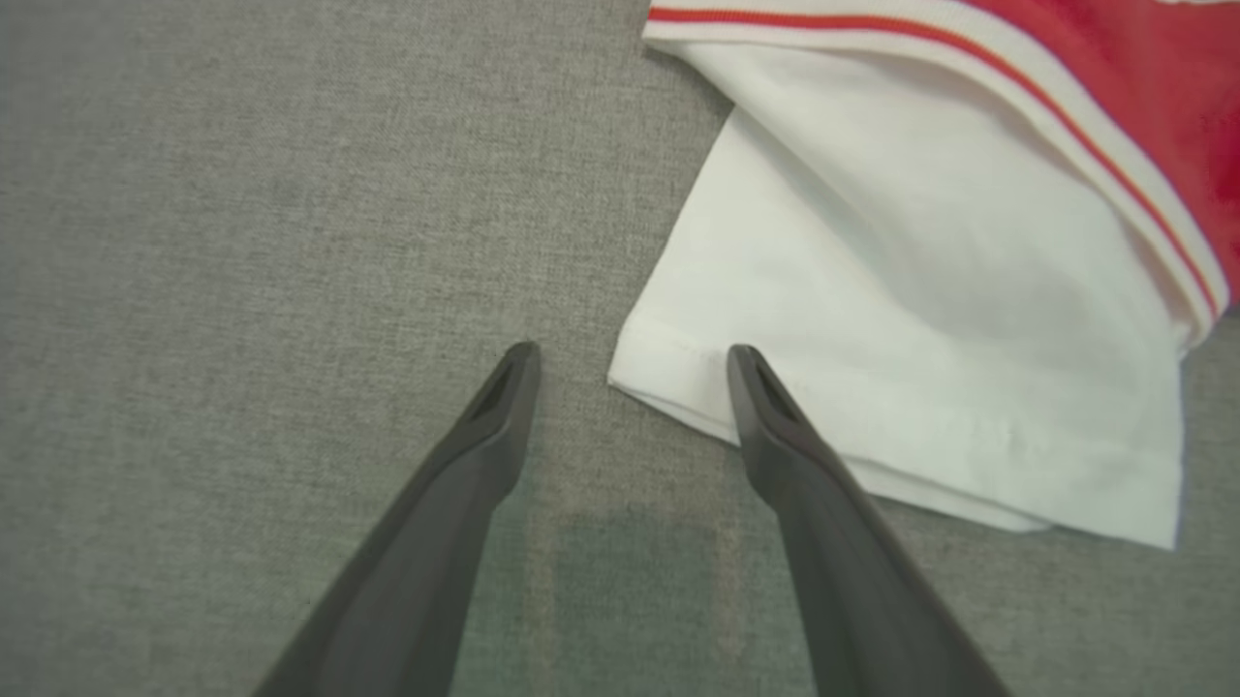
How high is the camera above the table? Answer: Roughly 10.8 centimetres
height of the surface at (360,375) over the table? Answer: Roughly 0.0 centimetres
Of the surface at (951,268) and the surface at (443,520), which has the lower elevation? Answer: The surface at (951,268)
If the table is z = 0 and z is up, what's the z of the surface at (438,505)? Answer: Roughly 3.6 centimetres
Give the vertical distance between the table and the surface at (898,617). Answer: Roughly 4.9 centimetres
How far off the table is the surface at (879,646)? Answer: Roughly 4.9 centimetres
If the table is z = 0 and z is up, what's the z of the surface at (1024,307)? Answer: Roughly 1.6 centimetres
